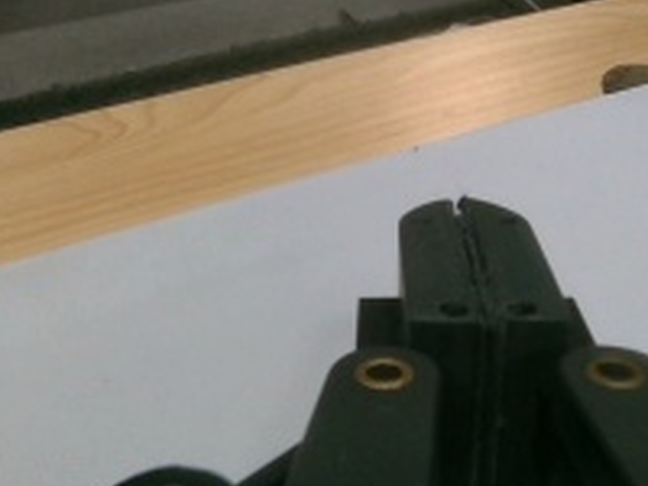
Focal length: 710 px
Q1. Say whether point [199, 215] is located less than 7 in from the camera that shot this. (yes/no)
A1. no

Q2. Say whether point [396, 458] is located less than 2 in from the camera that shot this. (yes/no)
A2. no

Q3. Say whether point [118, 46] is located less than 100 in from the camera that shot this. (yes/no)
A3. yes

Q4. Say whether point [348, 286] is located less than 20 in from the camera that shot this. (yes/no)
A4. yes

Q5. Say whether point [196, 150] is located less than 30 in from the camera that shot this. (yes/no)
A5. yes

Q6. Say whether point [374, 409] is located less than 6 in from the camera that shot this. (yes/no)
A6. yes

